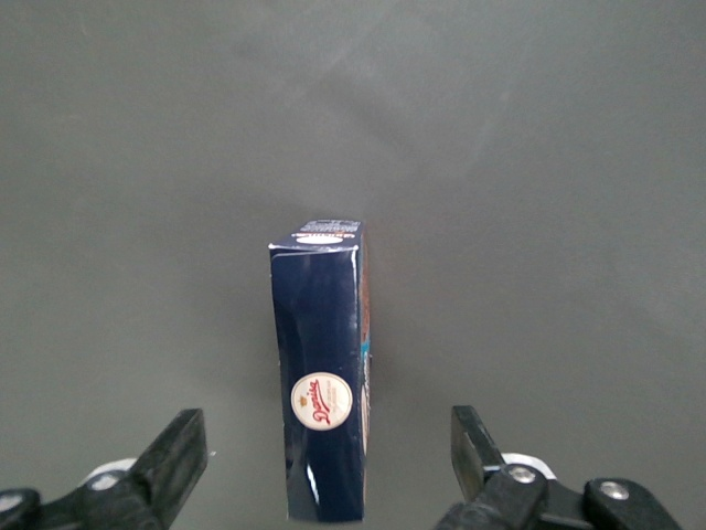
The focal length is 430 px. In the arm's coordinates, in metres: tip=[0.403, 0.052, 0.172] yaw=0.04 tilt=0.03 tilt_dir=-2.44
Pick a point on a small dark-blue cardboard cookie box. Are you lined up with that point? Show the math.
Small dark-blue cardboard cookie box: pixel (322, 371)
Going straight down, the gripper lands at: (330, 376)
Gap right in the image: about -0.003 m
Gap up in the image: about 0.002 m
Image right, in the arm's axes = (cos(yaw), sin(yaw)) = (cos(0.04), sin(0.04)) = (0.999, 0.040)
Image up, in the arm's axes = (-sin(yaw), cos(yaw)) = (-0.040, 0.999)
Move = gap right * image right + gap up * image up = -0.003 * (0.999, 0.040) + 0.002 * (-0.040, 0.999) = (-0.003, 0.002) m
Target = tip + move = (0.403, 0.052) + (-0.003, 0.002) = (0.400, 0.054) m
Distance to move = sqrt((-0.003)^2 + 0.002^2) = 0.004 m
Lined up (within 0.02 m)? 0.004 < 0.02, so yes
